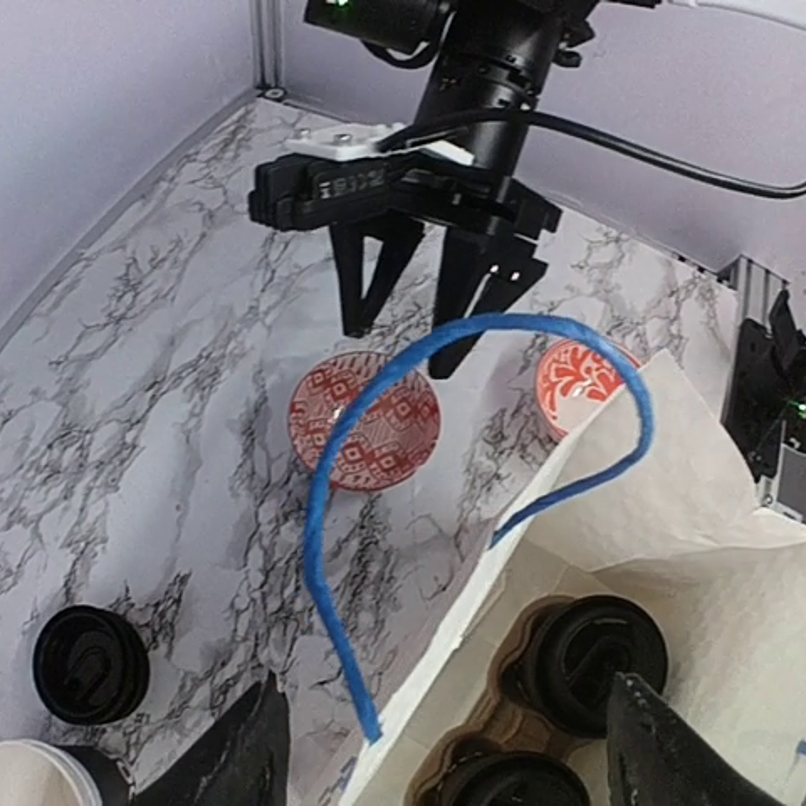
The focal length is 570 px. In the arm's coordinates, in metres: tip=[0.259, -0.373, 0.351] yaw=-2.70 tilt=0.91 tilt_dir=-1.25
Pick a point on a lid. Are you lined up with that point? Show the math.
Lid: pixel (89, 659)
Going straight down, the gripper lands at: (384, 688)
Gap right in the picture: about -0.225 m
Gap up in the picture: about 0.000 m
Picture right, in the arm's axes = (cos(yaw), sin(yaw)) = (cos(-2.70), sin(-2.70)) = (-0.904, -0.427)
Picture up, in the arm's axes = (-sin(yaw), cos(yaw)) = (0.427, -0.904)
Move = gap right * picture right + gap up * picture up = -0.225 * (-0.904, -0.427) + 0.000 * (0.427, -0.904) = (0.203, 0.096) m
New position = tip + move = (0.259, -0.373) + (0.203, 0.096) = (0.462, -0.277) m
Length of the move = sqrt(0.203^2 + 0.096^2) = 0.225 m
Lined up (within 0.02 m)? 0.225 >= 0.02, so no
